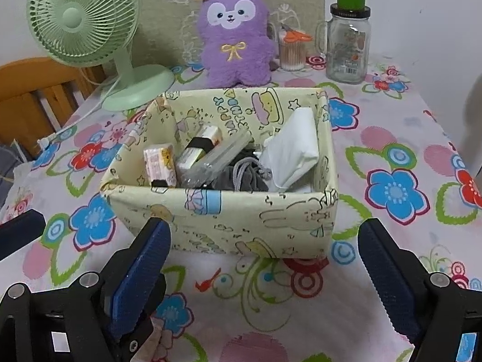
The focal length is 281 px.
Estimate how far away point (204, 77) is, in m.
0.56
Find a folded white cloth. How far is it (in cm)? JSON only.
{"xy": [293, 149], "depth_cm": 25.1}
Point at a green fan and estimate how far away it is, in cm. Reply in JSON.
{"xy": [83, 17], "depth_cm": 33.1}
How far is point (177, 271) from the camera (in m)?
0.25
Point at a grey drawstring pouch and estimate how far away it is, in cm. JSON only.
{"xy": [243, 177], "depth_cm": 25.4}
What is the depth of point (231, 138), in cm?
30.3
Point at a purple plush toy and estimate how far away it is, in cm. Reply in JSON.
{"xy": [236, 35], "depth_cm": 46.2}
